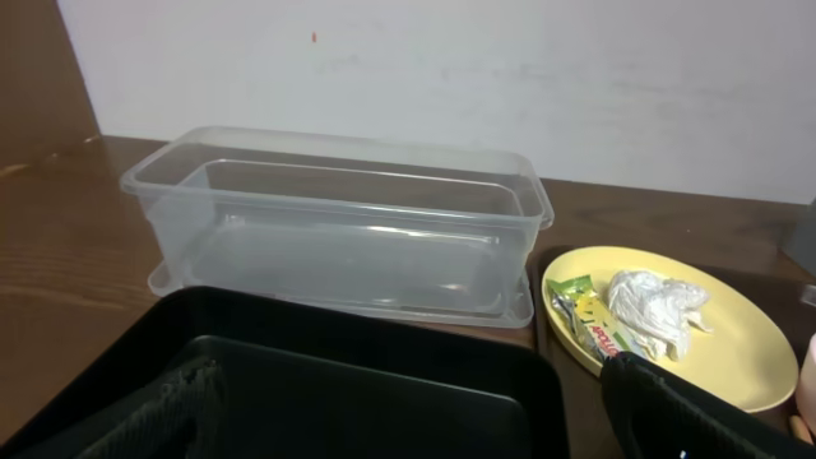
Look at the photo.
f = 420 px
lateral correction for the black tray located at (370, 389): left
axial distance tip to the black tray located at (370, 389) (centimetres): 13.6
